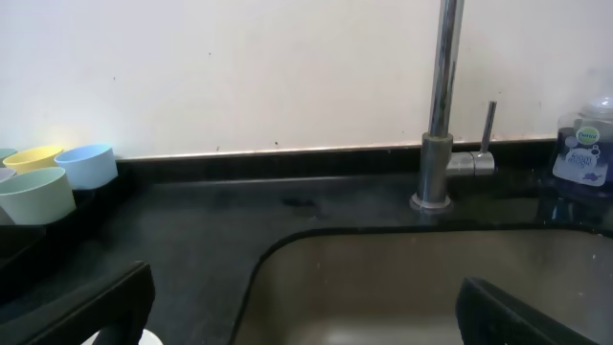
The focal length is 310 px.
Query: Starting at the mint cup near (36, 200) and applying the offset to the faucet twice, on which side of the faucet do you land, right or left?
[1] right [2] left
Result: 1
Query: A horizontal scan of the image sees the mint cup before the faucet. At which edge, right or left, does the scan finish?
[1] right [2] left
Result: 1
